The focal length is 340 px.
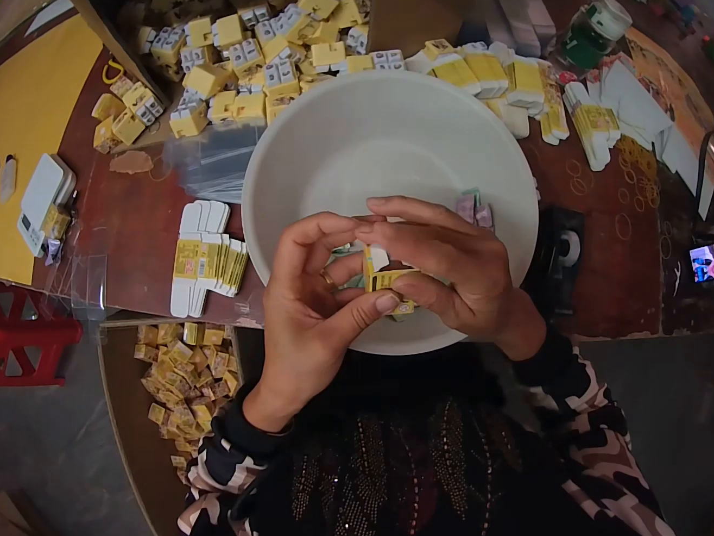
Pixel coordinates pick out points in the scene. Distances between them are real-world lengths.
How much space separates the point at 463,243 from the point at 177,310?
1.257 feet

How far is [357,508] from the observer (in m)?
0.202

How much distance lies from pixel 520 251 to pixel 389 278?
200mm

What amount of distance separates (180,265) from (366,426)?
1.047ft

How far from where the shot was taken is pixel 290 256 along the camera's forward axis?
216mm

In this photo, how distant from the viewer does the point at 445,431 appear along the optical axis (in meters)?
0.248

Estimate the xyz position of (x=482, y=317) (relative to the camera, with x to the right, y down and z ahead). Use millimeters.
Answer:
(89, 35, 225)

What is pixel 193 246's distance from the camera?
412mm

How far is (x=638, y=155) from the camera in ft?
1.469

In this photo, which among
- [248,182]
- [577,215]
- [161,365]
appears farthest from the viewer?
[161,365]

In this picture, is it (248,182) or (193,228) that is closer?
(248,182)

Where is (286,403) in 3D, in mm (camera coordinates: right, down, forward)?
(-54, 100, 230)

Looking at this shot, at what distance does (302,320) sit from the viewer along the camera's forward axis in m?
0.218

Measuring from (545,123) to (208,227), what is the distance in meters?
0.537

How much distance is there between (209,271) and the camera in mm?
406

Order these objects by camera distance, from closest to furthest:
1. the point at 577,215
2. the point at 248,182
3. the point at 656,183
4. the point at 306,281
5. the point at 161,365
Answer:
the point at 306,281 < the point at 248,182 < the point at 577,215 < the point at 656,183 < the point at 161,365

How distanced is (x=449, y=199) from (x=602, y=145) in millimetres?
299

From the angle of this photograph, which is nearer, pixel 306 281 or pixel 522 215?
pixel 306 281

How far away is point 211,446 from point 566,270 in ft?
1.530

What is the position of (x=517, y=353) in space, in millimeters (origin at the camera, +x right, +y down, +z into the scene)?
(145, 78, 271)

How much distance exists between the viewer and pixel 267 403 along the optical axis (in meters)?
0.234

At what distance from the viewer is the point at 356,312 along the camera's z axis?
22.4cm

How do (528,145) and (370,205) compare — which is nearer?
(370,205)
